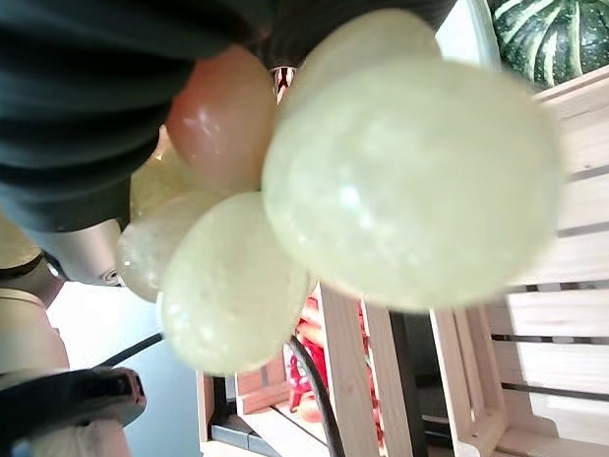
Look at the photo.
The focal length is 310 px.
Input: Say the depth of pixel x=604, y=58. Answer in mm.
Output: 360
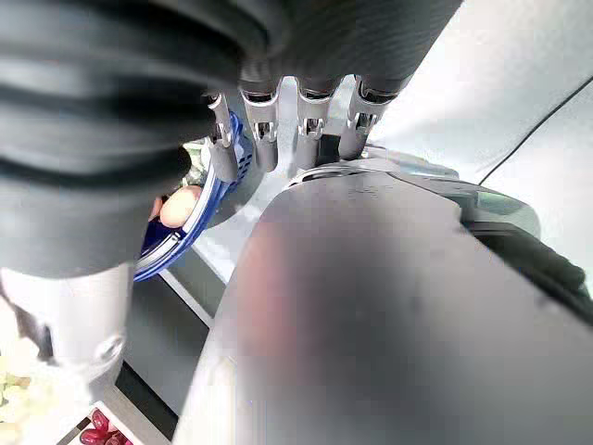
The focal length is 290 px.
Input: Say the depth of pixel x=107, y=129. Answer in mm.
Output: 43
